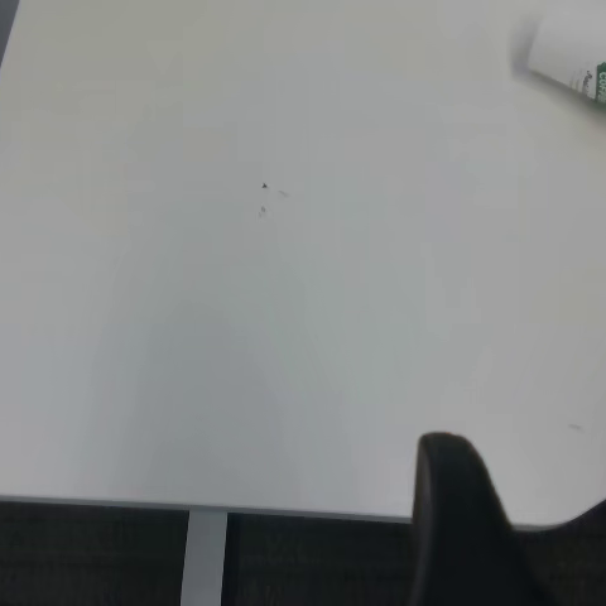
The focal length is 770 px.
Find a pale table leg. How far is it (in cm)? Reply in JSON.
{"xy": [203, 562], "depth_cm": 126.9}
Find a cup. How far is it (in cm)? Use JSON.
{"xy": [605, 65], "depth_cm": 56.2}
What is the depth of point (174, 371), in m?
0.512
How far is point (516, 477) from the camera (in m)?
0.474
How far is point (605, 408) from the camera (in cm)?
49.2
